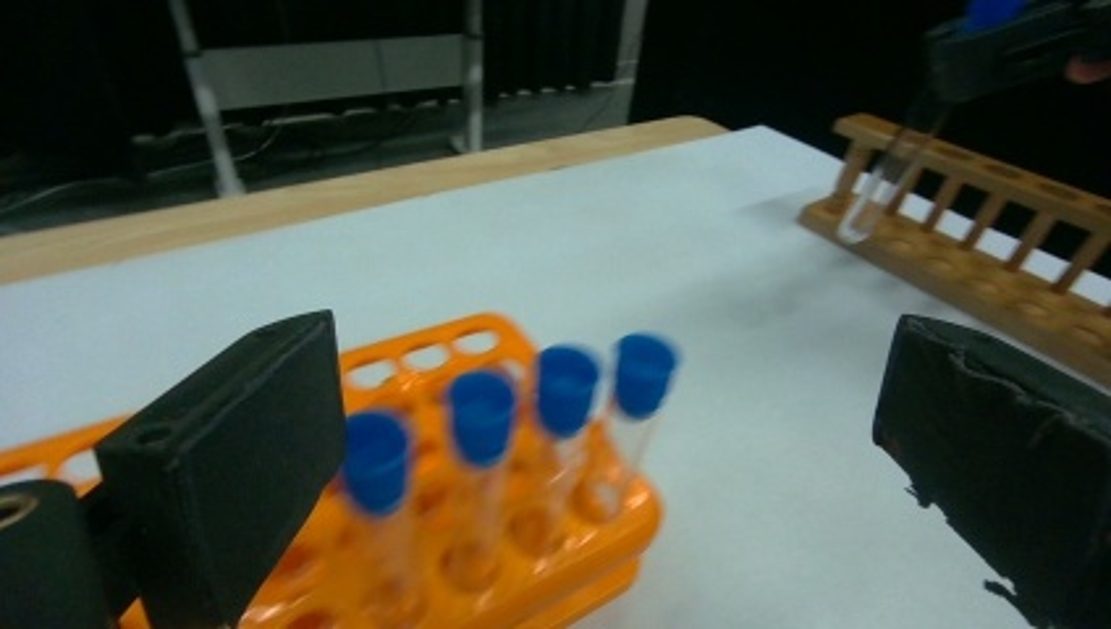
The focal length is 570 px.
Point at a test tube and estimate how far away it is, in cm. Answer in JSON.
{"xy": [376, 465], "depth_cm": 10.9}
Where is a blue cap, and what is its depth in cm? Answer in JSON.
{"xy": [480, 397], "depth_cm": 12.5}
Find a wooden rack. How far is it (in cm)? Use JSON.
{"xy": [1036, 307], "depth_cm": 36.4}
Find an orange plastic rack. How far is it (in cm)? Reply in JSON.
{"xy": [556, 580], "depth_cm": 16.7}
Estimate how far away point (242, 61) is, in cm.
143.9
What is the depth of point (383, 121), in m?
2.092
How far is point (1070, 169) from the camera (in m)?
0.757
